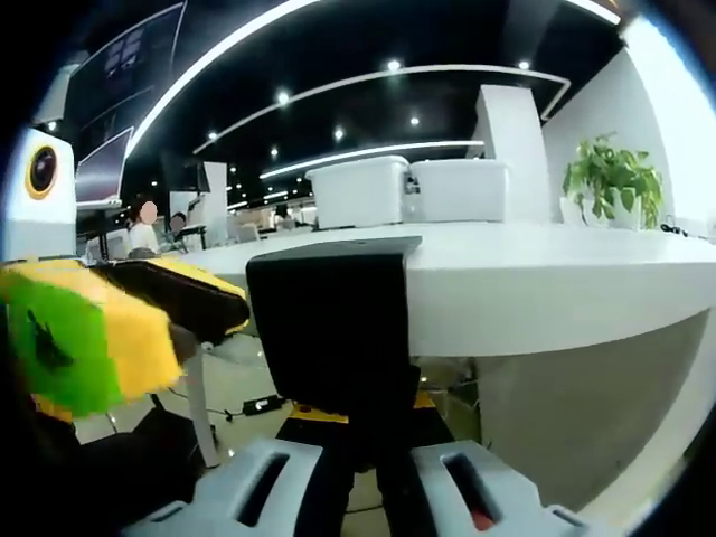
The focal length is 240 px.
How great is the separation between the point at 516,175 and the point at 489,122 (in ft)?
2.532

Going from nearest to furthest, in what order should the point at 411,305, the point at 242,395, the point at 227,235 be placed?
the point at 411,305, the point at 242,395, the point at 227,235

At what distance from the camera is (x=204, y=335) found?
0.200 feet

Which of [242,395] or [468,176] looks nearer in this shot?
[468,176]

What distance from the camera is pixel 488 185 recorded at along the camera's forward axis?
30.65 inches

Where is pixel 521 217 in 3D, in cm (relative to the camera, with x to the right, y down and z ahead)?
(187.6, -62.5, 243.2)

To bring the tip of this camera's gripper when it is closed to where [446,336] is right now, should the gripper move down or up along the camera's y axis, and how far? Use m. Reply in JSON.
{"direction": "up", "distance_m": 0.039}

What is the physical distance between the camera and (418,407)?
2.93 inches

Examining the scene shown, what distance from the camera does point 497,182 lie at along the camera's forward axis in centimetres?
76.4

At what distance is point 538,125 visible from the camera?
6.886 feet

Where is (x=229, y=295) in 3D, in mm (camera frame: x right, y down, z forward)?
(-42, 8, 61)

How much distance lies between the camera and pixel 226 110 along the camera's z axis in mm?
2553

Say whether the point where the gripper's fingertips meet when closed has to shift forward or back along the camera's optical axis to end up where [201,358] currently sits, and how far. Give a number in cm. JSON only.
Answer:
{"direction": "forward", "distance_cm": 39.2}

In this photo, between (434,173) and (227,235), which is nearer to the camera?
(434,173)

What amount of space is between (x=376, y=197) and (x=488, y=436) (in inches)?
40.52

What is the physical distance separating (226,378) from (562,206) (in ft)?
7.448

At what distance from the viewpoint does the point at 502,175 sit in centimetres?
74.6

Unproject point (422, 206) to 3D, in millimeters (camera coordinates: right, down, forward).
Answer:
(206, -243, 892)

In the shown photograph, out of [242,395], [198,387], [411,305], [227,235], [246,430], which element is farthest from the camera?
[227,235]

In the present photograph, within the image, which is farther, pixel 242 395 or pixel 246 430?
pixel 242 395

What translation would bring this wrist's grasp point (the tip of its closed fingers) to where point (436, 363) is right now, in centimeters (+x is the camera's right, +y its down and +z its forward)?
(35.3, 46.0, 104.8)

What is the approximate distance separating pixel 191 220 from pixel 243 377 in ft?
4.223

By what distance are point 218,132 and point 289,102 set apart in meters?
1.581

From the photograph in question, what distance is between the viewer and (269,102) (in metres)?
2.700

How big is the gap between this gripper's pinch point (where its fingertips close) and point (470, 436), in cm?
84.9

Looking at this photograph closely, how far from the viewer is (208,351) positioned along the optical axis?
4.561 ft

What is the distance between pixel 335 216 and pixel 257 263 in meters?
0.972
